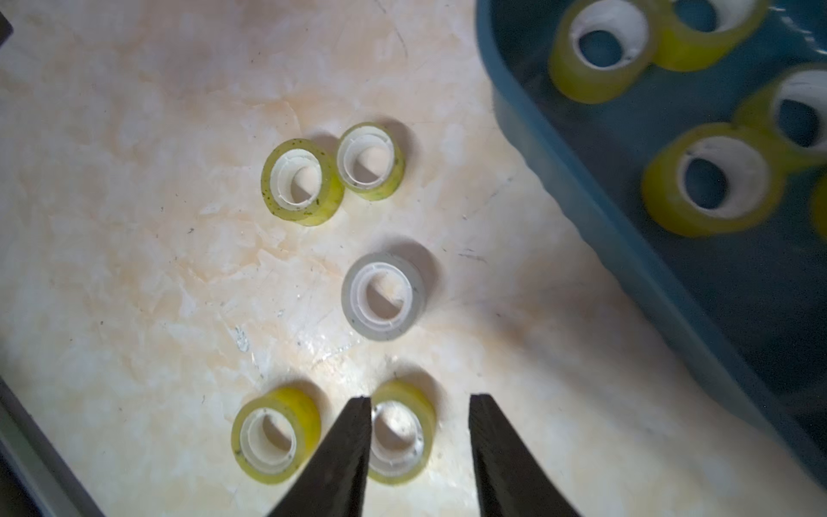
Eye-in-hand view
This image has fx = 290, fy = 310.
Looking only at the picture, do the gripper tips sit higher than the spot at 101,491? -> Yes.
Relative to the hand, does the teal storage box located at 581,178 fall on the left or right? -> From what I can see, right.
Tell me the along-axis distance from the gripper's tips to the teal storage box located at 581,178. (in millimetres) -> 41 millimeters from the fingertips.
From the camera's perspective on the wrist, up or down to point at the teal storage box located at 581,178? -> It has to go up to point at the teal storage box located at 581,178.
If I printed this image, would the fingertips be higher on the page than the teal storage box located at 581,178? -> No.
